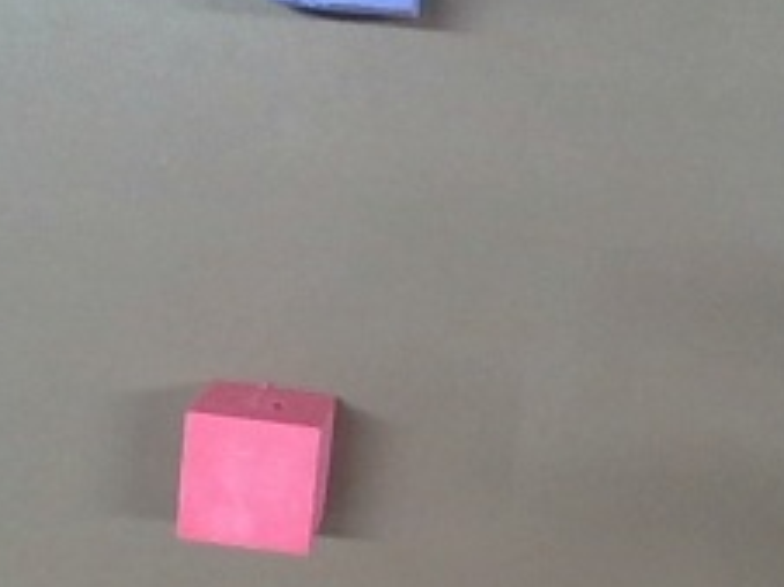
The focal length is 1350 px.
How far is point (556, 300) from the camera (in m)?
0.630
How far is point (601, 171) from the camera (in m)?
0.620
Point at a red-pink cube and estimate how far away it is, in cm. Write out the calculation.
Location: (254, 442)
Opposite edges: (244, 547), (264, 385)
Span in the image = √((264 - 244)² + (547 - 385)²) = 163 px
Actual span ≈ 7.5 cm
Distance = focal length · actual span / span in the image = 1350 · 7.5 / 163 = 62.1 cm
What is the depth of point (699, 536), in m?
0.649
